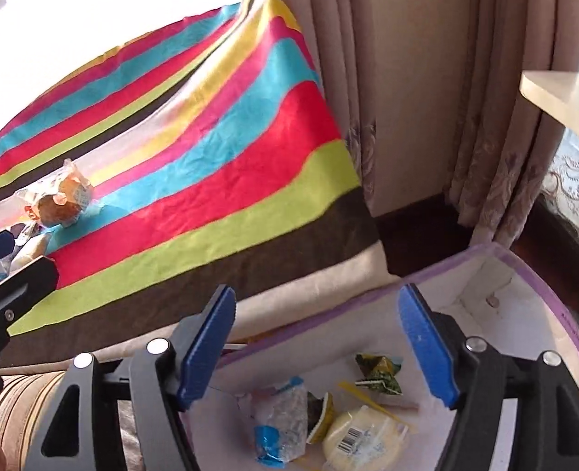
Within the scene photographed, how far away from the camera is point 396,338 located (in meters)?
0.285

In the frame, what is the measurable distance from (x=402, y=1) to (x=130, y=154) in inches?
22.94

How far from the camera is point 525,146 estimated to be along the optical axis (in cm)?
44.3

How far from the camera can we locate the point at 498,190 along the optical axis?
554mm

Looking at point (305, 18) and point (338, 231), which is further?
point (305, 18)

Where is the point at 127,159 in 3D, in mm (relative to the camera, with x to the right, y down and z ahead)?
(-253, -111, 375)

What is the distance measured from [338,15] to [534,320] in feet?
1.719

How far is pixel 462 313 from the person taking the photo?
282 mm

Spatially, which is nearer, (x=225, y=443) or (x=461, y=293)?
(x=225, y=443)

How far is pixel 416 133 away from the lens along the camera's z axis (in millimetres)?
671

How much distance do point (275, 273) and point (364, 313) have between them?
0.082 metres

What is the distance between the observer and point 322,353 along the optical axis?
250 millimetres

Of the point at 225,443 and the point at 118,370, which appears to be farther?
the point at 225,443

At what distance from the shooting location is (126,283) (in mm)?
229

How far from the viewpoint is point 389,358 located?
0.273m

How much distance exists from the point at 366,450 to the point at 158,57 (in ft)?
2.376

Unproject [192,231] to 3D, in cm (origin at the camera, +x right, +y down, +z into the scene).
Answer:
(-9.0, -0.3, 25.2)
